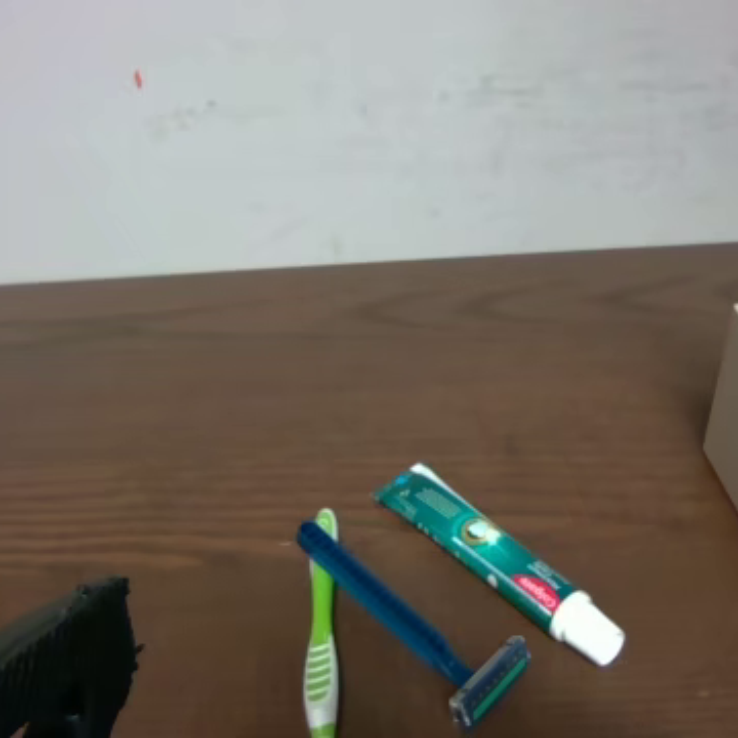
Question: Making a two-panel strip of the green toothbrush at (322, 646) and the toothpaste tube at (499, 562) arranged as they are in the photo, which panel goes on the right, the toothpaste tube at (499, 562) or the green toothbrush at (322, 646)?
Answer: the toothpaste tube

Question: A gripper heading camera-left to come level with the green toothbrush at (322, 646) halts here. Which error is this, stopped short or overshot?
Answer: stopped short

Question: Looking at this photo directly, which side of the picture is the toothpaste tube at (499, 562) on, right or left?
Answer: right

